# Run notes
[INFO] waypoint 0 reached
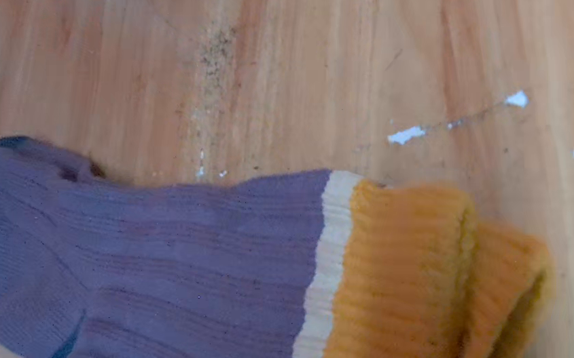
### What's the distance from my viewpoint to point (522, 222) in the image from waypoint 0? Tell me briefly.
Close to 9.7 cm.

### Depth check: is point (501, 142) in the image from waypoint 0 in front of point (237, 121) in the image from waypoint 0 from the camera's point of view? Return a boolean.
True

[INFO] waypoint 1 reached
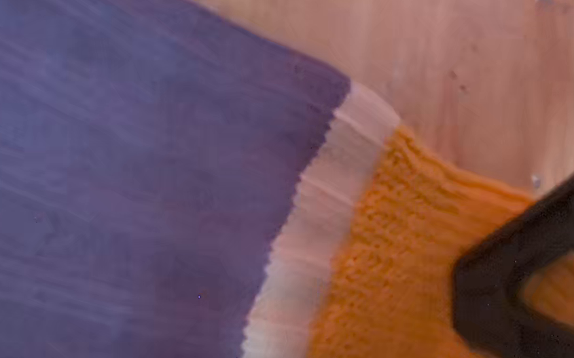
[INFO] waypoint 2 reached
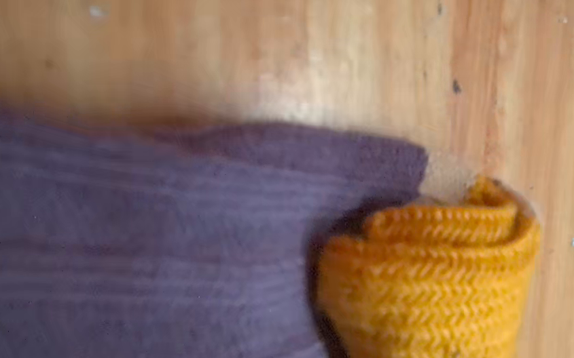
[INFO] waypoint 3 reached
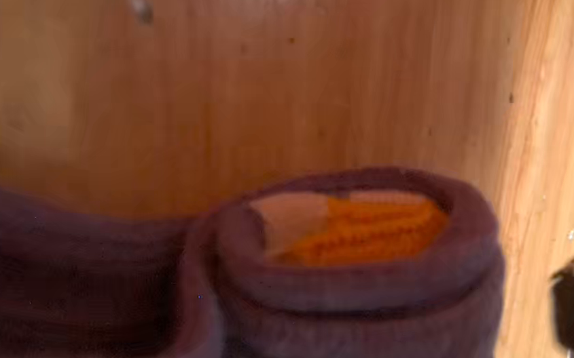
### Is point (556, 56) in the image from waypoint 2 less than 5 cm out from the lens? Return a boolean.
False

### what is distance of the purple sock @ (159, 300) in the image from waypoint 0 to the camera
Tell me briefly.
Roughly 17.4 cm from the viewpoint.

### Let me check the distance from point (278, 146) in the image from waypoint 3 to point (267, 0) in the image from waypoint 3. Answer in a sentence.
It's about 2.2 cm.

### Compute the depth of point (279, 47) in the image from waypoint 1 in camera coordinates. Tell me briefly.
Estimated at 9.3 cm.

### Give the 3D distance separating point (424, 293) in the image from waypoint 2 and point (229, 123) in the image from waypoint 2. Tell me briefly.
Estimated: 3.7 cm.

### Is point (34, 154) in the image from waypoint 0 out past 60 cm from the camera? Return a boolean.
False

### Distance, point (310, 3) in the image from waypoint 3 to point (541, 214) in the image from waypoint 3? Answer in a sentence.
I'd say 9.7 cm.

